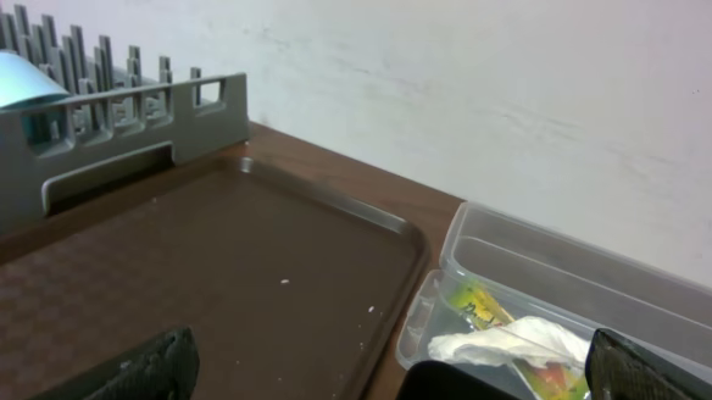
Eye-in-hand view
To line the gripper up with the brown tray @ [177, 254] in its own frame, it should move 0.189 meters left and 0.105 meters down.
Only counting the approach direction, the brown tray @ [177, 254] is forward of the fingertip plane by 0.234 meters.
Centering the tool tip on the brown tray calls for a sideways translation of 0.189 meters left.
